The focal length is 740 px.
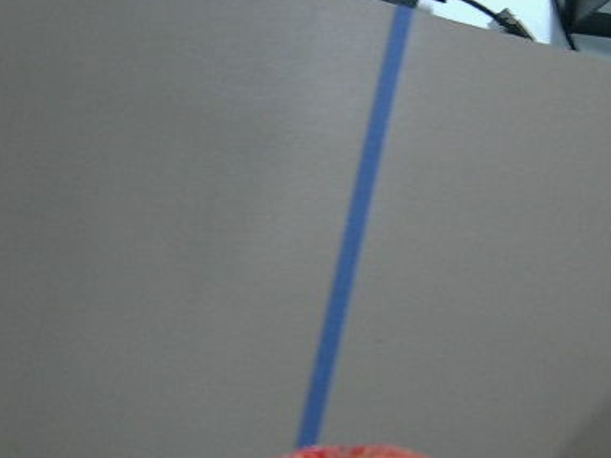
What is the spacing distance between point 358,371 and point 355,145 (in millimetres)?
113

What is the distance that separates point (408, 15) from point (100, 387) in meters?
0.244

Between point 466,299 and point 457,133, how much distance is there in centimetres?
8.6

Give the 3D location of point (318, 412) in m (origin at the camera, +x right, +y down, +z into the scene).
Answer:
(0.006, 0.088, 0.357)

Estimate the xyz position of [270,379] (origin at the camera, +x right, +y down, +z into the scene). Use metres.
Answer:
(-0.017, 0.072, 0.354)

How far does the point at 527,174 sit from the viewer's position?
398 millimetres

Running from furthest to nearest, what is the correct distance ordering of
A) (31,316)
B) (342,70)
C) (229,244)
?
(342,70) > (229,244) > (31,316)

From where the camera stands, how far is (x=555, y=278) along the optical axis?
393 millimetres

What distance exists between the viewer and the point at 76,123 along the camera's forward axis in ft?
1.145

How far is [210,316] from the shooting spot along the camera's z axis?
35.2 cm

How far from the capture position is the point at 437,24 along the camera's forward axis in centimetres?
39.8

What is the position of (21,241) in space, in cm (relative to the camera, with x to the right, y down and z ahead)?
(-13.0, 0.6, 33.7)

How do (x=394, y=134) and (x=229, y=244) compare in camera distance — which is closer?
(x=229, y=244)

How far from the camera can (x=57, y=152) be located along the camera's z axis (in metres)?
0.345

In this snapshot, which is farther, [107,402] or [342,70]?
[342,70]

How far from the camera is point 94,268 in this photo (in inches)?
13.49

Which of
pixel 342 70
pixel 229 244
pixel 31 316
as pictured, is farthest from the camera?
pixel 342 70

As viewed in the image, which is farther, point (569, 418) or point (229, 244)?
point (569, 418)

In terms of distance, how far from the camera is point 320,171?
373 millimetres

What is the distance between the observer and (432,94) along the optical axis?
1.285ft

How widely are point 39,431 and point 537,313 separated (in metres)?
0.251

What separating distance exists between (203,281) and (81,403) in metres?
0.079

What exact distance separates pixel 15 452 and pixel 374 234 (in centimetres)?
19.6
